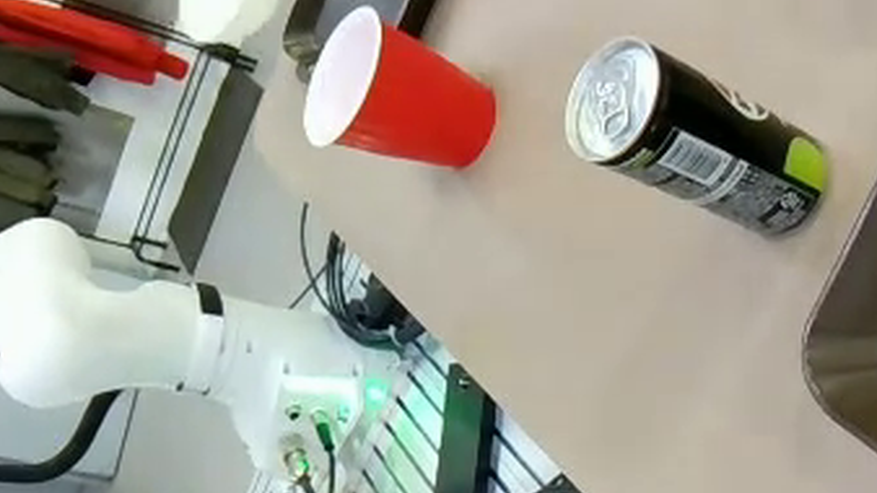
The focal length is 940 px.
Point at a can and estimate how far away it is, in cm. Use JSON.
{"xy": [647, 118], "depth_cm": 33.7}
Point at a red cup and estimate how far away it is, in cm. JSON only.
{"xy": [387, 97], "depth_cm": 56.7}
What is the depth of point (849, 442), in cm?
36.1
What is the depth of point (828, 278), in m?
0.352
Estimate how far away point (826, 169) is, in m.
0.395
